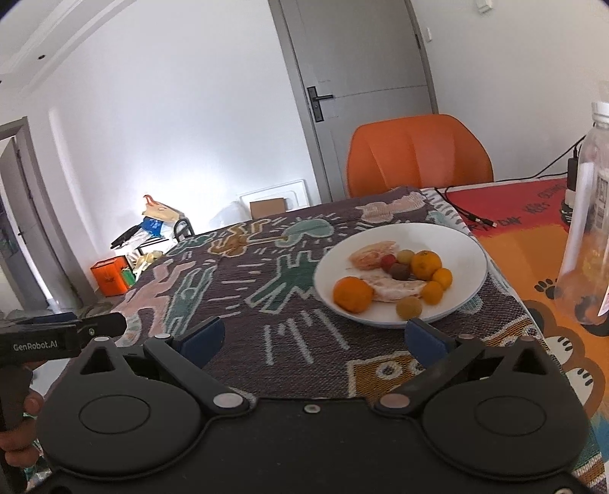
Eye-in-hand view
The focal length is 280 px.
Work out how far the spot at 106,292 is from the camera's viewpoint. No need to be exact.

2.2 m.

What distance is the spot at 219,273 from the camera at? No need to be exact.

0.5 m.

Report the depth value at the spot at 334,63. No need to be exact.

1.5 m.

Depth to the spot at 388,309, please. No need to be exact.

0.3 m.

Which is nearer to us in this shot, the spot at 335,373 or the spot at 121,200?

The spot at 335,373.

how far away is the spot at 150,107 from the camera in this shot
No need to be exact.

1.6 m.

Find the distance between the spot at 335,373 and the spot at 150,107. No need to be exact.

2.1 m.

